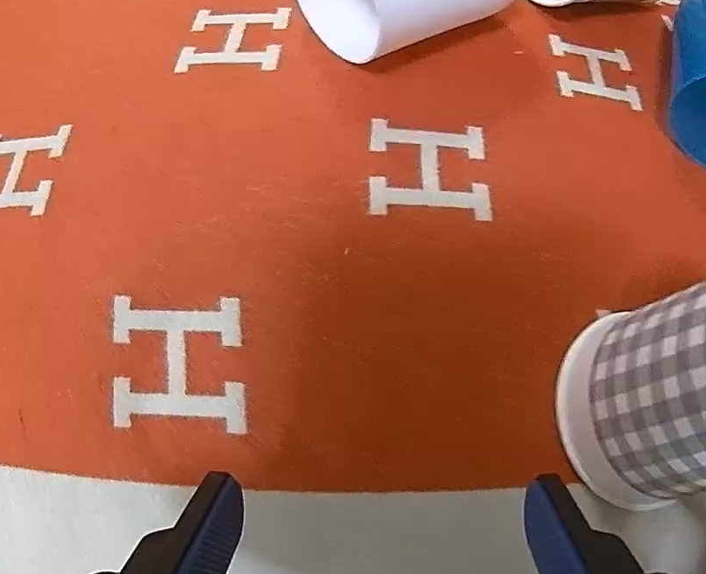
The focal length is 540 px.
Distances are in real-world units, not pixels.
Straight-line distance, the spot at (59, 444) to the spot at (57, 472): 10 millimeters.
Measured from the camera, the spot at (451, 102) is 227 millimeters away.
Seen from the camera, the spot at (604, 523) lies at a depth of 163 millimeters.
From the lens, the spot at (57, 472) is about 160 millimeters away.
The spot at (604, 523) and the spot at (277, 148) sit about 191 millimeters from each other.
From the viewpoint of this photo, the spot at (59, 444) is 164 millimeters away.
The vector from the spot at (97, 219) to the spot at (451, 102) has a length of 158 millimeters.
